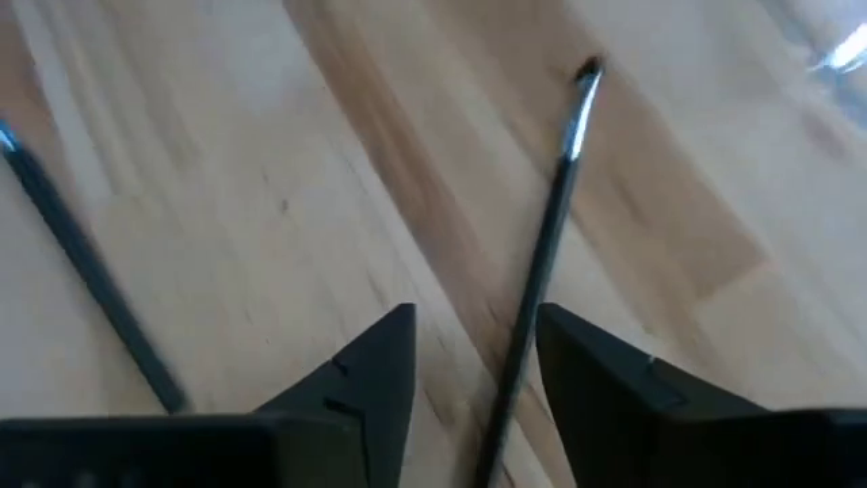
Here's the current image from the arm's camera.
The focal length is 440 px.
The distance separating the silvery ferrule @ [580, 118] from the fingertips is 0.07 meters.
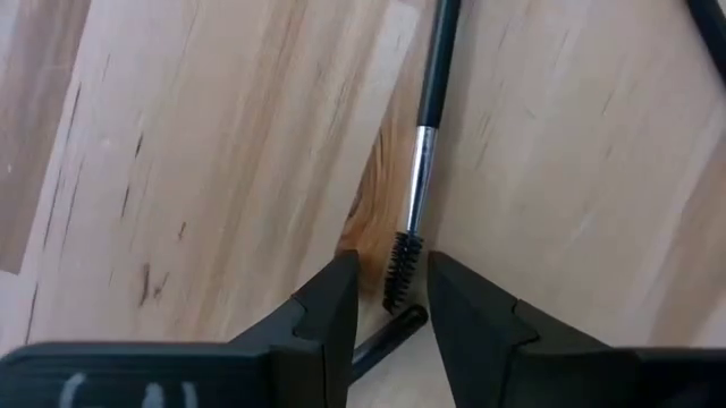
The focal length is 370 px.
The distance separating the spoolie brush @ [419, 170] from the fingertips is 0.03 meters.
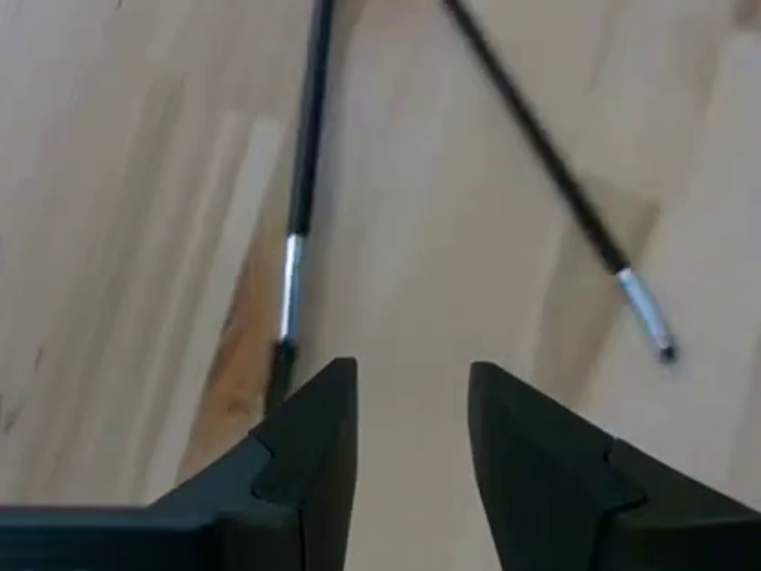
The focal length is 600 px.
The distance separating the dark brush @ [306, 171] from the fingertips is 0.09 meters.
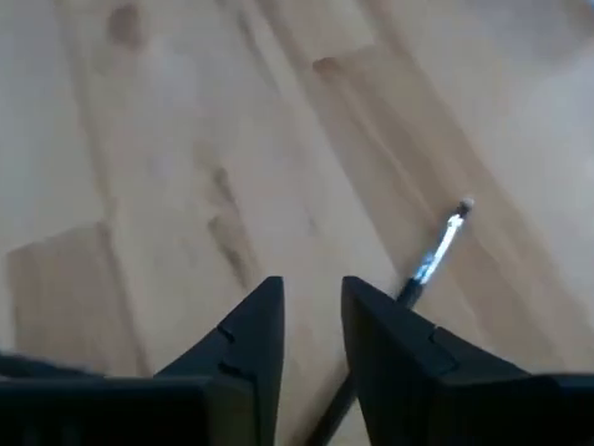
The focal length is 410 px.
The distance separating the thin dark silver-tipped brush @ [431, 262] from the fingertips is 0.06 meters.
